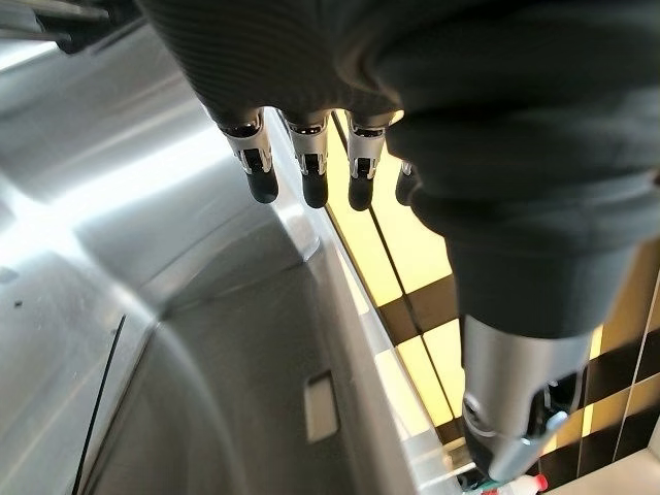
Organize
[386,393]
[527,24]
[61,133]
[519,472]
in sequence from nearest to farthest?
[527,24] → [519,472] → [386,393] → [61,133]

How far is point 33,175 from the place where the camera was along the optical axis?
0.844 ft

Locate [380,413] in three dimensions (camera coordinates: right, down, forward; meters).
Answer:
(0.023, 0.079, 0.174)

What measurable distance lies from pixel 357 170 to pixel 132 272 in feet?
0.86

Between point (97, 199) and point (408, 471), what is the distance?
30.7 centimetres

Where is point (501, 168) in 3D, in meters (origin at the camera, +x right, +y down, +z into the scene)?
(0.025, -0.015, 0.050)

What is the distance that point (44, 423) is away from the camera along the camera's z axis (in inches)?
8.43

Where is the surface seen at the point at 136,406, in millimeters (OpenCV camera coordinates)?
(-159, 112, 257)

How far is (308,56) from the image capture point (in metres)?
0.07

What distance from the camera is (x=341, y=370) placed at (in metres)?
0.21

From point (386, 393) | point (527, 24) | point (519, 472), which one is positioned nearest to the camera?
point (527, 24)

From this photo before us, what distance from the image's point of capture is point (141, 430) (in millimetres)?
238

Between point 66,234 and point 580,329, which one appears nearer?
point 580,329

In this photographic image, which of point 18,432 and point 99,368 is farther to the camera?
point 99,368

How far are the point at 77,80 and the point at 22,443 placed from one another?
0.24 metres

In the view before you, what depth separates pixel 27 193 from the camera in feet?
0.85

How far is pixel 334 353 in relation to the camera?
0.22m

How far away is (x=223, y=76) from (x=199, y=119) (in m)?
0.20

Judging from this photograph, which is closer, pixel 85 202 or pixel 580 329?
pixel 580 329

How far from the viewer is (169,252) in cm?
30.9

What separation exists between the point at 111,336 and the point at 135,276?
0.06 m

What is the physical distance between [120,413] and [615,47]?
0.33 metres

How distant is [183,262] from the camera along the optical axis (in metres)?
0.32
